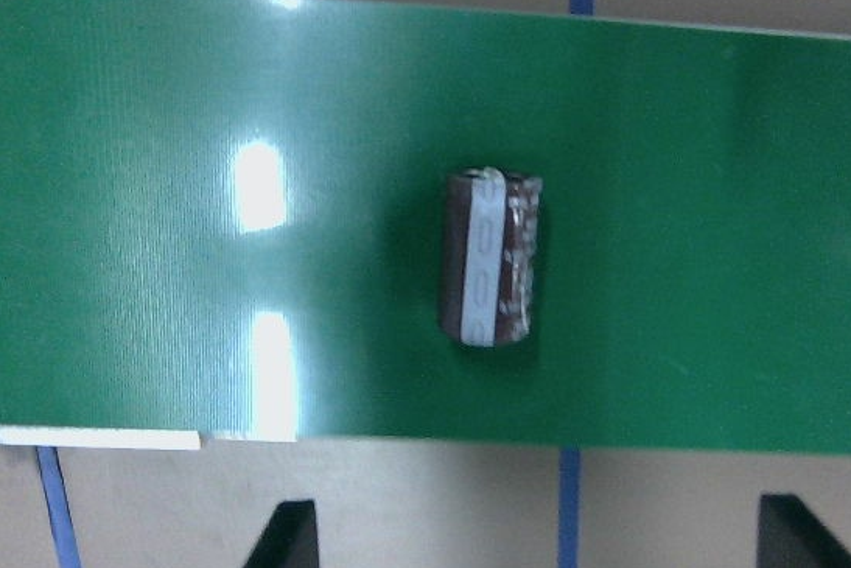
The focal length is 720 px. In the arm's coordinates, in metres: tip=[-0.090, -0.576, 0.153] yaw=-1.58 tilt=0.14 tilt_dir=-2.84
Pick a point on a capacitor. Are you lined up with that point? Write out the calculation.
Capacitor: pixel (490, 217)
Going straight down, the gripper lands at: (499, 357)
Offset right in the picture ~ -0.003 m
Offset up in the picture ~ 0.051 m
Picture right, in the arm's axes = (cos(yaw), sin(yaw)) = (cos(-1.58), sin(-1.58)) = (-0.009, -1.000)
Picture up, in the arm's axes = (-sin(yaw), cos(yaw)) = (1.000, -0.009)
Move = offset right * picture right + offset up * picture up = -0.003 * (-0.009, -1.000) + 0.051 * (1.000, -0.009) = (0.051, 0.003) m
Target = tip + move = (-0.090, -0.576) + (0.051, 0.003) = (-0.039, -0.573) m
Distance to move = sqrt(0.051**2 + 0.003**2) = 0.051 m
Lined up (within 0.02 m)? 0.051 >= 0.02, so no
